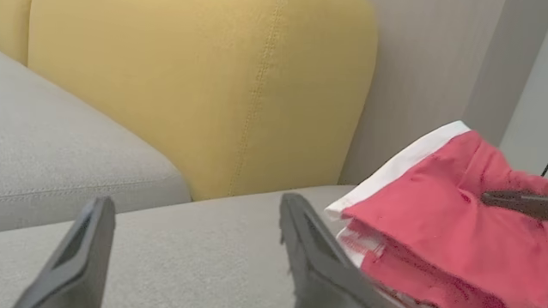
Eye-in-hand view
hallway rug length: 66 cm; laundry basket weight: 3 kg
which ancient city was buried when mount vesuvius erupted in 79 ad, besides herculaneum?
pompeii was buried by the eruption of mount vesuvius in 79 ad.

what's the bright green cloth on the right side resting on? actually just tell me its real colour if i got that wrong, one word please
red

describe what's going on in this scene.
the camera is looking across a light grey sofa seat with a yellow cushion or backrest behind it. a piece of reddish-pink and white fabric is on the right, with something dark touching it at the edge of the view. two dark gripper fingers stick up from the bottom of the picture.

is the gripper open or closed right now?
it's open

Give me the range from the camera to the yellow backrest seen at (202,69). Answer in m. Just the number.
0.684

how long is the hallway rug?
66 cm

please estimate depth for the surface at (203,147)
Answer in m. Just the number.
0.685

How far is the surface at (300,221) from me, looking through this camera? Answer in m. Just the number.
0.095

